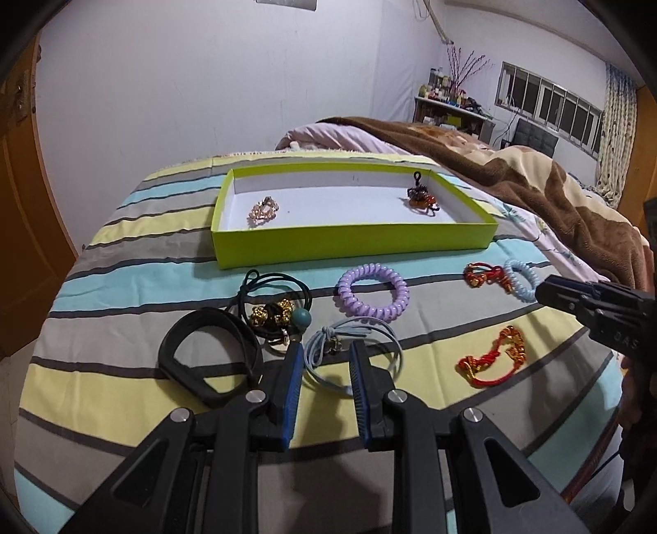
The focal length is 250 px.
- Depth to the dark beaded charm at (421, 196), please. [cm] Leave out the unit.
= 27.5
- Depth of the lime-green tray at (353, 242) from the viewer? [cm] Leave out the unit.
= 19.7
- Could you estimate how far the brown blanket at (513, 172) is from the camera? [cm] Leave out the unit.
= 57.2
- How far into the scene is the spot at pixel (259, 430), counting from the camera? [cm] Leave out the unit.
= 6.2
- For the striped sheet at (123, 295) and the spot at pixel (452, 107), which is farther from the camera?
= spot at pixel (452, 107)
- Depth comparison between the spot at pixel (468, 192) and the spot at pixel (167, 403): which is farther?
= spot at pixel (468, 192)
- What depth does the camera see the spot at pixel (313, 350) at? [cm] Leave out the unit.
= 13.9
